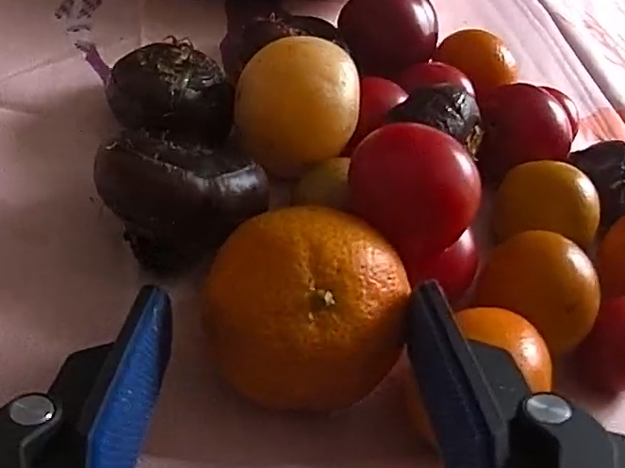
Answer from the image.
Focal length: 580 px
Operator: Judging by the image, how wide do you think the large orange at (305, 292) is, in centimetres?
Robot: 4.1 cm.
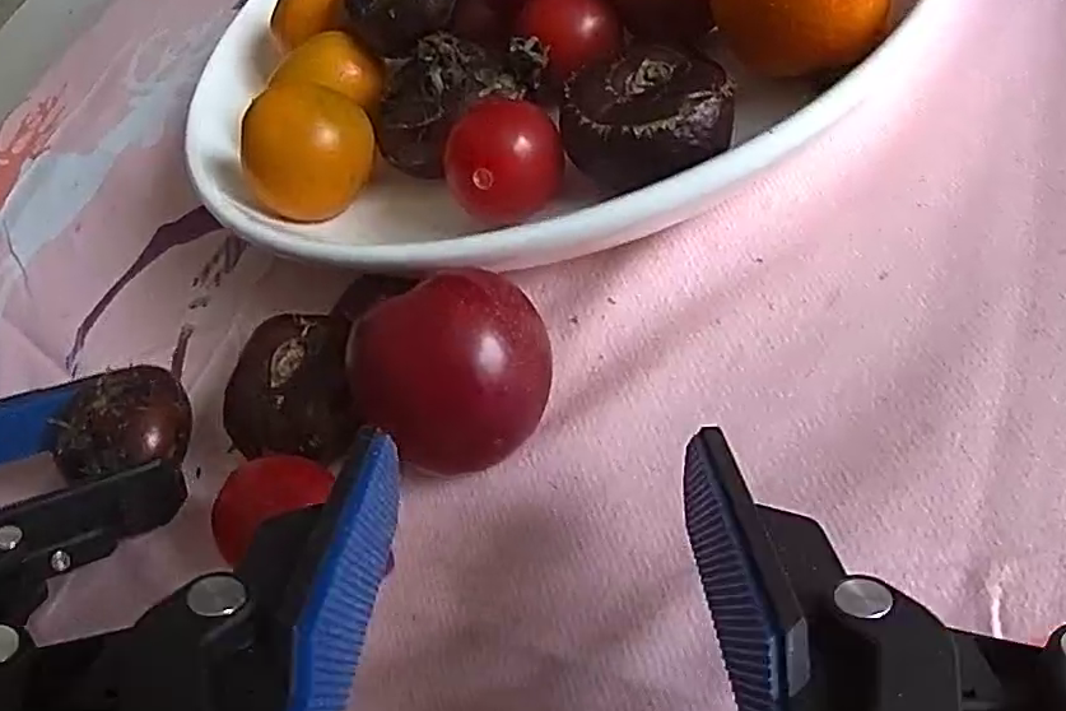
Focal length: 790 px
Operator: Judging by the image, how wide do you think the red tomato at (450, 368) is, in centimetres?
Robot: 4.0 cm.
